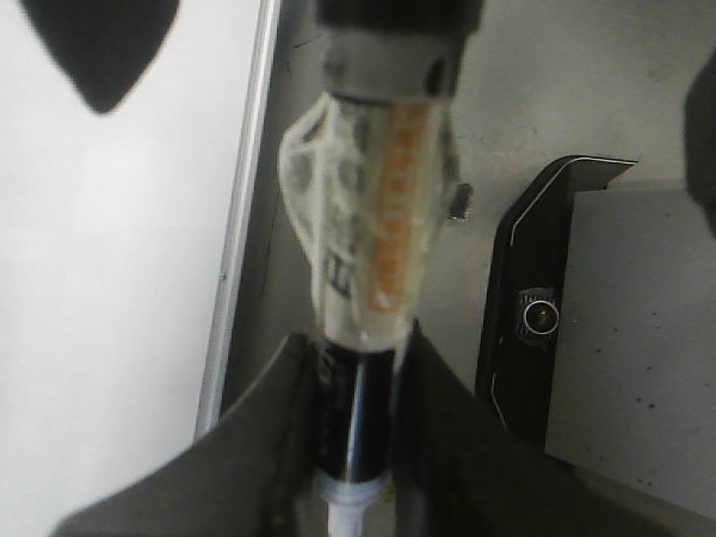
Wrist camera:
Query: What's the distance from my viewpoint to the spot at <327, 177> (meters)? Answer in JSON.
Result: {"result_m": 0.09}
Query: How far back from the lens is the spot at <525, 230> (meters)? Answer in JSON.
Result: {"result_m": 0.96}
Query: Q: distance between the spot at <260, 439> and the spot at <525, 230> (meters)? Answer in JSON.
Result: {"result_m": 0.93}
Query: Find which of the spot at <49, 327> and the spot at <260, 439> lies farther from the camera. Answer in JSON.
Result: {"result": "spot at <49, 327>"}
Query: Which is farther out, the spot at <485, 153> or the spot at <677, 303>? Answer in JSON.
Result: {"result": "spot at <485, 153>"}
